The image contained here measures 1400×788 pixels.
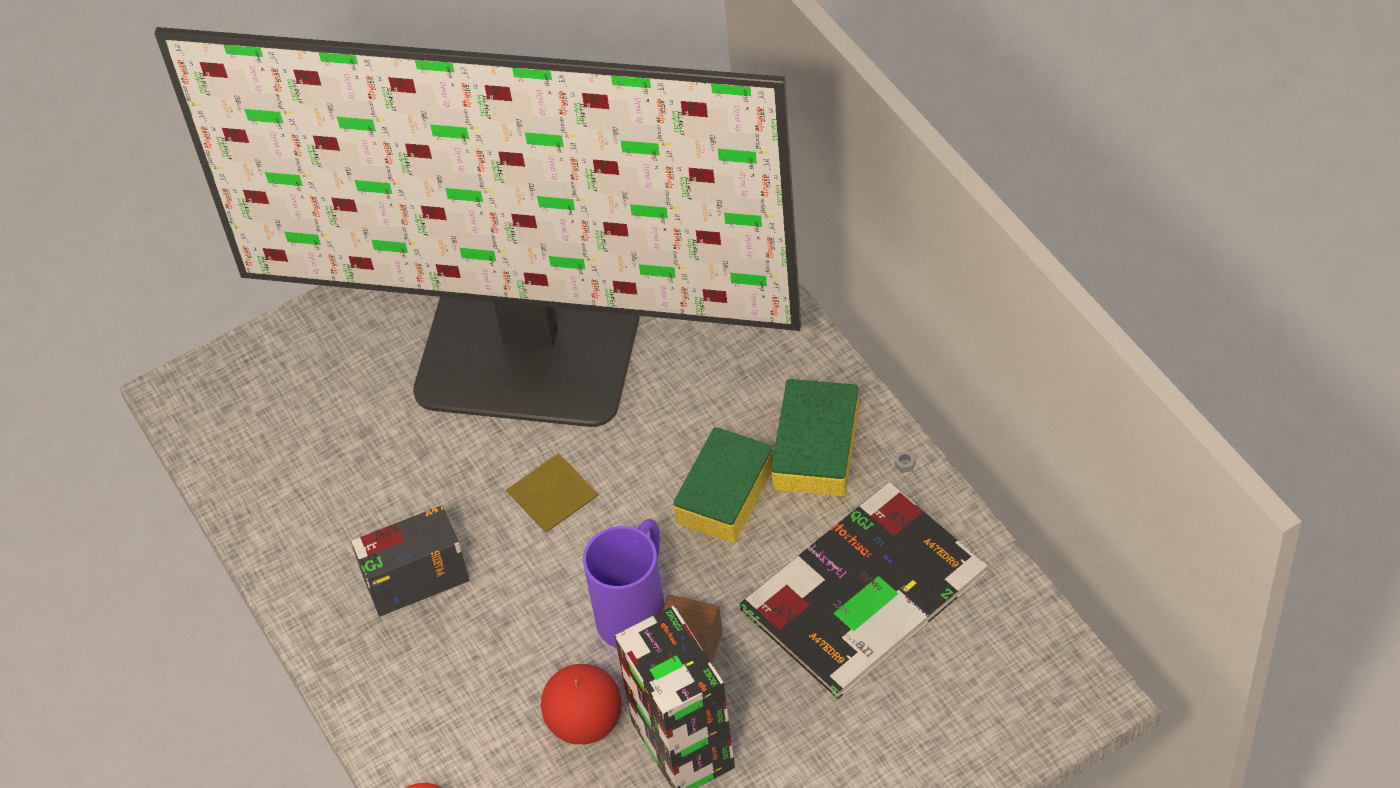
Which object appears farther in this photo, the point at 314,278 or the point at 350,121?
the point at 314,278

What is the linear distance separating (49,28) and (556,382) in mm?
1975

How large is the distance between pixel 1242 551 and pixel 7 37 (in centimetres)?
267.6

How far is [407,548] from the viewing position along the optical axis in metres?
2.439

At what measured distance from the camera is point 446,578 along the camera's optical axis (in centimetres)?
247.6

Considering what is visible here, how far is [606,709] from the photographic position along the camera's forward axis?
2.337 metres

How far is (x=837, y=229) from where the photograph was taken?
9.254 ft

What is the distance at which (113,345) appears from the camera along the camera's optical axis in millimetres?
3828

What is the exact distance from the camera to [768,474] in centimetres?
253.6

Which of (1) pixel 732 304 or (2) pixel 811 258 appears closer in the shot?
(1) pixel 732 304

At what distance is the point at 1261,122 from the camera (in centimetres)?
392.2

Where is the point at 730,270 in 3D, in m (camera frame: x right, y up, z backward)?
(0.030, 0.122, -2.471)

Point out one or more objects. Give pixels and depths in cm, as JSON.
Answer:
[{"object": "book", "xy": [863, 589], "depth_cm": 244.3}, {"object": "sponge", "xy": [815, 437], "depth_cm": 252.3}]

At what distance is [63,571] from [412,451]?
3.892 ft

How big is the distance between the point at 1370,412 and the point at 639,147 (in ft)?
5.342

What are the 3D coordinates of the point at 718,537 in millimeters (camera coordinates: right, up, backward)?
(19, -144, -2502)

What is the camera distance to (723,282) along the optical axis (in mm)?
2489

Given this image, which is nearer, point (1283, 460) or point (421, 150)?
point (421, 150)
